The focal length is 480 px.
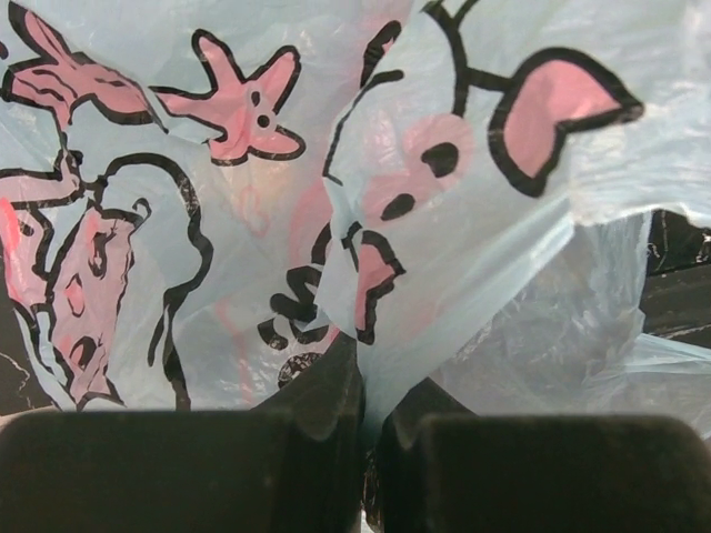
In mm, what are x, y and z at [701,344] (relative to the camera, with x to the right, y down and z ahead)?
(307, 69, 408)

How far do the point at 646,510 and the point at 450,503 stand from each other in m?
0.012

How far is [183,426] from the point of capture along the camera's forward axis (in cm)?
3.4

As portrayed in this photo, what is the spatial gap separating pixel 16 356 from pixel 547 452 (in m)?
0.393

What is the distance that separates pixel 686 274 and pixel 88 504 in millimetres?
440

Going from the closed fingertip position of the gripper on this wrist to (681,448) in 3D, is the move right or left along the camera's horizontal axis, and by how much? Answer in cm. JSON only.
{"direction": "right", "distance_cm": 1.8}

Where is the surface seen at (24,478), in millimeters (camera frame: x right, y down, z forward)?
(-22, 14, 32)

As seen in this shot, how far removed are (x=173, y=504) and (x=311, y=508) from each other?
25mm

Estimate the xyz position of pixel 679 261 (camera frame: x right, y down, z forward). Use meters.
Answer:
(0.253, -0.004, 0.361)

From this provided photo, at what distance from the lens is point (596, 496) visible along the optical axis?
1.16 inches

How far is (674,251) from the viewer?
35.6 centimetres

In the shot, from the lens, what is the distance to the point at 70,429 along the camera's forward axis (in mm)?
34

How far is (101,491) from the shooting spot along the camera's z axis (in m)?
0.031

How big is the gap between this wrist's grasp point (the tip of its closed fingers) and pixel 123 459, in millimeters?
119

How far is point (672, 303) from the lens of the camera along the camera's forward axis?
0.382 meters

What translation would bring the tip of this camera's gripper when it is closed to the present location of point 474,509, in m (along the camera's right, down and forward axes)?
(0.003, -0.004, -0.120)

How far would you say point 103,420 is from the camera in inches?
1.37

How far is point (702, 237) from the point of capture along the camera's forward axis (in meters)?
0.354

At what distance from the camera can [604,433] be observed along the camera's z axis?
32mm
